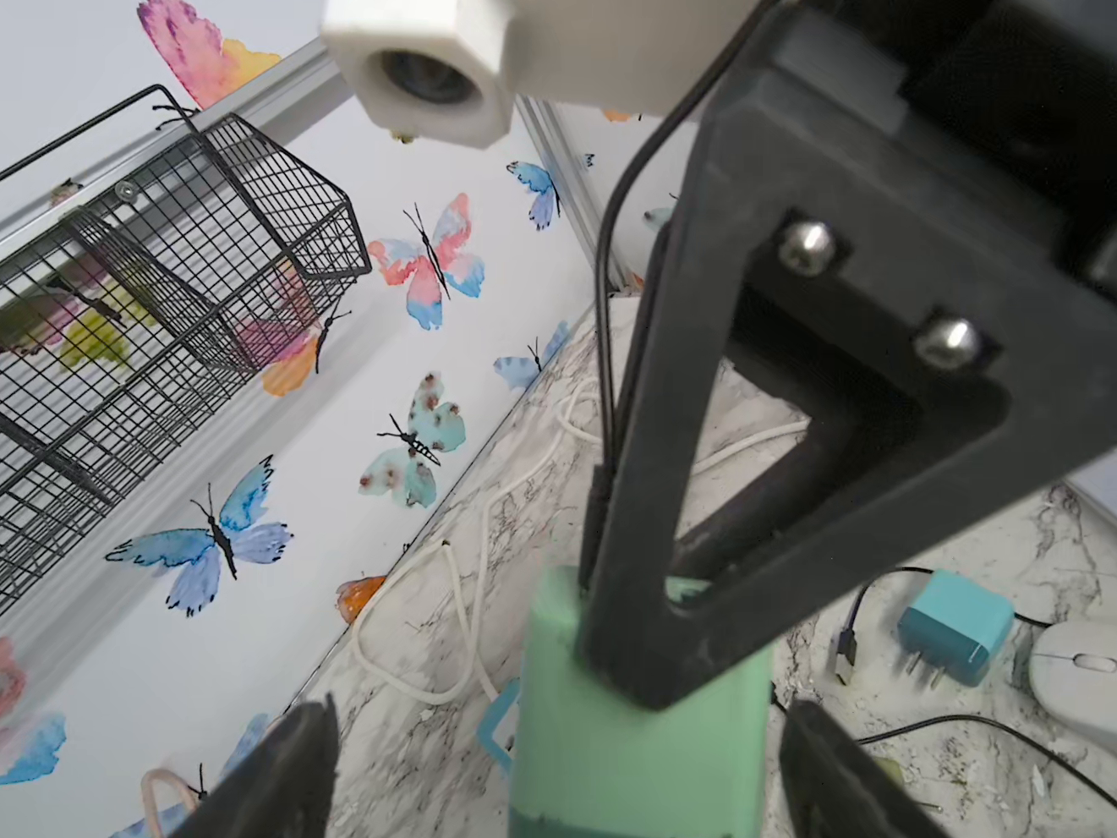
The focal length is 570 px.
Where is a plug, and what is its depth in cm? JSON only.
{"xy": [956, 621], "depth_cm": 31.4}
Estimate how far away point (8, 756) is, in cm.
42.1
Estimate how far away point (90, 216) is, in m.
0.397
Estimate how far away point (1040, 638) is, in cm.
30.5
